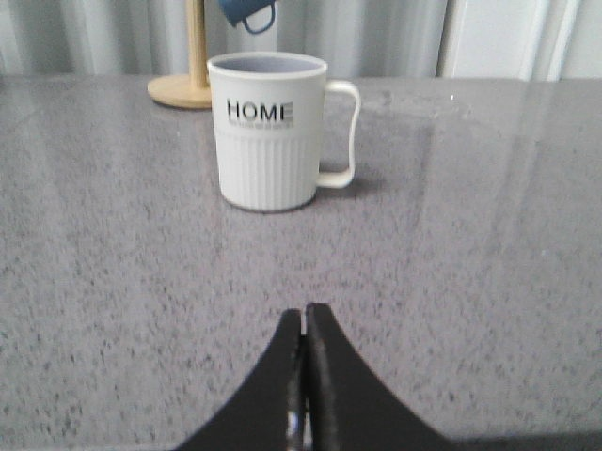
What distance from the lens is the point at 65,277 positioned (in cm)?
26.4

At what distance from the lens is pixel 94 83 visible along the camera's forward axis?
0.66m

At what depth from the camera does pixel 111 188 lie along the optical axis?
1.207ft

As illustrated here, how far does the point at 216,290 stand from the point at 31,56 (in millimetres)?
649

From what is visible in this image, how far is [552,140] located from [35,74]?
70.7 cm

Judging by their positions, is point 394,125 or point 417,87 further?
point 417,87

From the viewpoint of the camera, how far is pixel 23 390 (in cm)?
19.6

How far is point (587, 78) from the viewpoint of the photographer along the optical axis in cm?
79.9

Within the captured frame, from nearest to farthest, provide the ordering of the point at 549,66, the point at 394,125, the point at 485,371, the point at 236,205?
1. the point at 485,371
2. the point at 236,205
3. the point at 394,125
4. the point at 549,66

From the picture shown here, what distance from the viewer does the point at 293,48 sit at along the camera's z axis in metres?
0.76

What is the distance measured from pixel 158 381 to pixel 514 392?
15.5 centimetres

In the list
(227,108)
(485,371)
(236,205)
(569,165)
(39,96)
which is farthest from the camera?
(39,96)

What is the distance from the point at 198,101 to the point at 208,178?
0.20 meters

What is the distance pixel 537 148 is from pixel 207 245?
367mm

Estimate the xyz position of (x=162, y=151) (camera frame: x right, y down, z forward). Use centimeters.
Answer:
(-12.9, -6.0, 44.2)

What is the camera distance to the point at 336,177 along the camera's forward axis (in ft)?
1.19

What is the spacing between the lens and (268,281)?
0.878 ft

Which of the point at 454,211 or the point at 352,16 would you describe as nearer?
the point at 454,211

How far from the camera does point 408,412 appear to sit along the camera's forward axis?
7.0 cm

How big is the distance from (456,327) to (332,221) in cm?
12.2

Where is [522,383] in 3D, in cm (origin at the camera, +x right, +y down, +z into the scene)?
(10.0, 7.5, 20.8)

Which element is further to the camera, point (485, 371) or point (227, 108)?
point (227, 108)

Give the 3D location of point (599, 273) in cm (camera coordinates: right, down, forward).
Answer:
(18.5, 3.6, 28.6)
